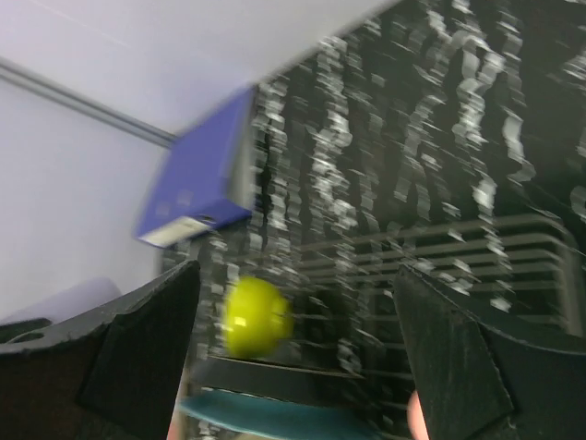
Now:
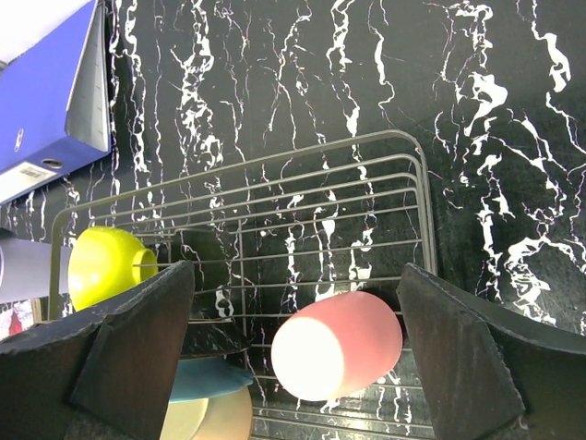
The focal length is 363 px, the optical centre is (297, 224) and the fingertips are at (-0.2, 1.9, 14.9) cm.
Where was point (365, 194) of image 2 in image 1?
[503, 270]
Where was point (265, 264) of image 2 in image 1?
[393, 324]
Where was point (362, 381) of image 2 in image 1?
out of view
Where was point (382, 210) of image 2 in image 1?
[521, 287]
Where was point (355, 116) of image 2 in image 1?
[492, 193]
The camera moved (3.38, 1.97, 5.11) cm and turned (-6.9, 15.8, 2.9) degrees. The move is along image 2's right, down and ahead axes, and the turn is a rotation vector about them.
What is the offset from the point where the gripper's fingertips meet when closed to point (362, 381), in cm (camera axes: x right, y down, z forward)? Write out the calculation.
Match in image 1: out of view, so can't triangulate
Depth by eye ≈ 23.9 cm
Right of the camera = (x − centre x) × depth ÷ focal length = (362 − 297) × 23.9 ÷ 363 = 4.3 cm
Down from the camera = (y − centre y) × depth ÷ focal length = (381 − 224) × 23.9 ÷ 363 = 10.3 cm
From the fingertips = (right, down, depth) − fingertips = (4.3, 10.3, 23.9) − (-0.2, 1.9, 14.9) = (4.5, 8.4, 9.0) cm
Would the fingertips close on that exact spot? no
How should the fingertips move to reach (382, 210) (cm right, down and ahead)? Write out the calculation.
Match in image 1: (521, 287)
Lens distortion: small
Without the rotation = (521, 287) rotated by (6.9, -15.8, -2.9) degrees = (400, 230)
Parallax in y = 230 − 210 = 20 px
Pixels from centre = 230 − 224 = 6 px
Depth = (focal length × move down − pixels from centre × move ahead) ÷ parallax = (363 × 1.97 − 6 × 5.11) ÷ 20 = (715.11 − 30.66) ÷ 20 = 684.45 ÷ 20 = 34.2 cm
Right of the camera = (x − centre x) × depth ÷ focal length = (382 − 297) × 34.2 ÷ 363 = 8.0 cm
Down from the camera = (y − centre y) × depth ÷ focal length = (210 − 224) × 34.2 ÷ 363 = -1.3 cm
From the fingertips = (right, down, depth) − fingertips = (8.0, -1.3, 34.2) − (-0.2, 1.9, 14.9) = (8.2, -3.2, 19.3) cm
Would the fingertips close on that exact spot? no
